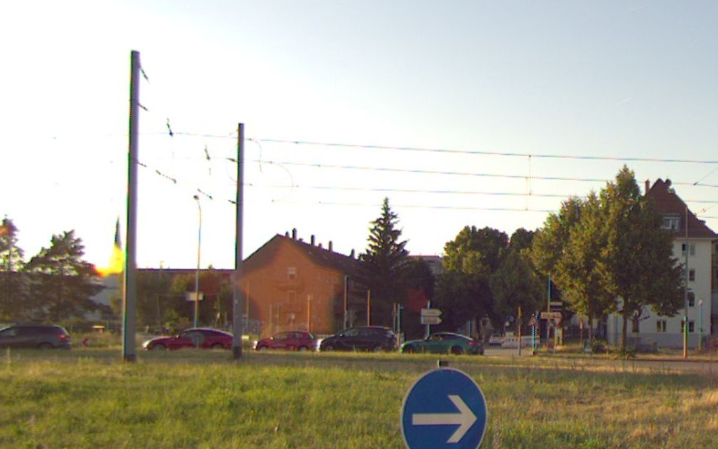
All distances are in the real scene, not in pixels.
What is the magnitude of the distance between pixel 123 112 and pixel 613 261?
119ft

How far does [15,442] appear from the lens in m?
8.31

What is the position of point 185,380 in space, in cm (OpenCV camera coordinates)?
(-260, 234, 1418)

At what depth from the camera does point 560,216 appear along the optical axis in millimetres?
68710

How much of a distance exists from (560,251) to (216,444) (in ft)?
171

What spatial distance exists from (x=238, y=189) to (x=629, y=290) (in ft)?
98.5

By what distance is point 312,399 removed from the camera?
11129 millimetres

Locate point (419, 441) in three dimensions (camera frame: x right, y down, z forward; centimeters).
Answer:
(35, 123, 512)

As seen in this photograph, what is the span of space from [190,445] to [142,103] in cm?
2108

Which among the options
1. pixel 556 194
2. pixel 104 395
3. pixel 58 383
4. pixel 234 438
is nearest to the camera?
pixel 234 438

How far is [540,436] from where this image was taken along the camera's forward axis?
27.0 feet

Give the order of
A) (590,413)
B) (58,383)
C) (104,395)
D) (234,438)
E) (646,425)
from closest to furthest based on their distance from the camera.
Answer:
(234,438) → (646,425) → (590,413) → (104,395) → (58,383)

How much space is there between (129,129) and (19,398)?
15.8 meters

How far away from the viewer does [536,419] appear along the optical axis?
9.28m

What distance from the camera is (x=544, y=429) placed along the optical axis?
28.4 feet

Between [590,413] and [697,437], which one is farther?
[590,413]

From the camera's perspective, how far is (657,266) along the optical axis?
5484 cm

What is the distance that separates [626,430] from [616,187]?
50.3 m

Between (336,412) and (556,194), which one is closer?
(336,412)

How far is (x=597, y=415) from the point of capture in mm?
10460

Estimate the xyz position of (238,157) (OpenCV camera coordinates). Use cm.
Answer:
(-438, -239, 3542)

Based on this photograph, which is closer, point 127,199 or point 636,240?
point 127,199

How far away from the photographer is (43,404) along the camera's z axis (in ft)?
34.4
